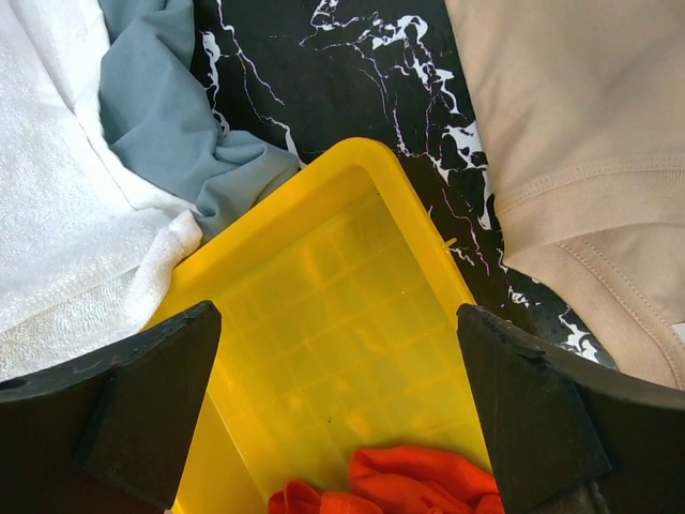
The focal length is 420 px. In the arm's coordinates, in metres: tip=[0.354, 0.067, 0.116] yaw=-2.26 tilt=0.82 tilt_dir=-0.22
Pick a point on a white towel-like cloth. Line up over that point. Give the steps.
White towel-like cloth: pixel (93, 240)
Going straight down, the gripper lands at: (417, 271)
Gap right in the image ~ -0.173 m
Gap up in the image ~ 0.015 m
Image right, in the arm's axes = (cos(yaw), sin(yaw)) = (cos(-2.26), sin(-2.26)) = (-0.636, -0.772)
Image up, in the arm's axes = (-sin(yaw), cos(yaw)) = (0.772, -0.636)
Move = gap right * image right + gap up * image up = -0.173 * (-0.636, -0.772) + 0.015 * (0.772, -0.636) = (0.122, 0.124) m
New position = tip + move = (0.354, 0.067) + (0.122, 0.124) = (0.476, 0.191) m
Length of the move = sqrt(0.122**2 + 0.124**2) = 0.174 m
Lined up before moving (within 0.02 m)? 0.174 >= 0.02, so no
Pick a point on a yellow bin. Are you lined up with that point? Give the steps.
Yellow bin: pixel (336, 288)
Going straight down, the gripper lands at: (417, 271)
Gap right in the image ~ -0.051 m
Gap up in the image ~ -0.015 m
Image right, in the arm's axes = (cos(yaw), sin(yaw)) = (cos(-2.26), sin(-2.26)) = (-0.636, -0.772)
Image up, in the arm's axes = (-sin(yaw), cos(yaw)) = (0.772, -0.636)
Move = gap right * image right + gap up * image up = -0.051 * (-0.636, -0.772) + (-0.015) * (0.772, -0.636) = (0.021, 0.049) m
New position = tip + move = (0.354, 0.067) + (0.021, 0.049) = (0.375, 0.116) m
Length of the move = sqrt(0.021**2 + 0.049**2) = 0.053 m
Lined up (within 0.02 m)? 0.053 >= 0.02, so no
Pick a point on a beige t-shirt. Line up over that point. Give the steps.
Beige t-shirt: pixel (576, 82)
Going straight down, the gripper lands at: (417, 271)
Gap right in the image ~ 0.072 m
Gap up in the image ~ 0.096 m
Image right, in the arm's axes = (cos(yaw), sin(yaw)) = (cos(-2.26), sin(-2.26)) = (-0.636, -0.772)
Image up, in the arm's axes = (-sin(yaw), cos(yaw)) = (0.772, -0.636)
Move = gap right * image right + gap up * image up = 0.072 * (-0.636, -0.772) + 0.096 * (0.772, -0.636) = (0.028, -0.117) m
New position = tip + move = (0.354, 0.067) + (0.028, -0.117) = (0.382, -0.050) m
Length of the move = sqrt(0.028**2 + (-0.117)**2) = 0.120 m
Lined up before moving (within 0.02 m)? 0.120 >= 0.02, so no
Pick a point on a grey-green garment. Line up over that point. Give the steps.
Grey-green garment: pixel (163, 131)
Going straight down, the gripper lands at: (417, 271)
Gap right in the image ~ -0.139 m
Gap up in the image ~ 0.079 m
Image right, in the arm's axes = (cos(yaw), sin(yaw)) = (cos(-2.26), sin(-2.26)) = (-0.636, -0.772)
Image up, in the arm's axes = (-sin(yaw), cos(yaw)) = (0.772, -0.636)
Move = gap right * image right + gap up * image up = -0.139 * (-0.636, -0.772) + 0.079 * (0.772, -0.636) = (0.149, 0.057) m
New position = tip + move = (0.354, 0.067) + (0.149, 0.057) = (0.503, 0.124) m
Length of the move = sqrt(0.149**2 + 0.057**2) = 0.160 m
Lined up before moving (within 0.02 m)? 0.160 >= 0.02, so no
